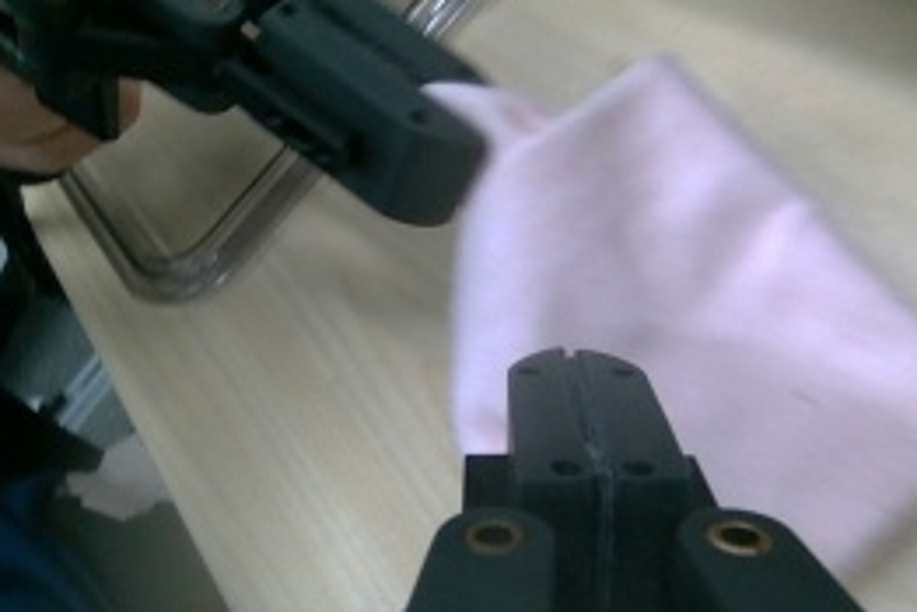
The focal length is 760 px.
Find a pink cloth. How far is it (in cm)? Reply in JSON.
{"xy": [778, 400], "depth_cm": 10.0}
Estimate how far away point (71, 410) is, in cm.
125.2
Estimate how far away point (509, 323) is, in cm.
10.3
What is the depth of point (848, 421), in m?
0.096
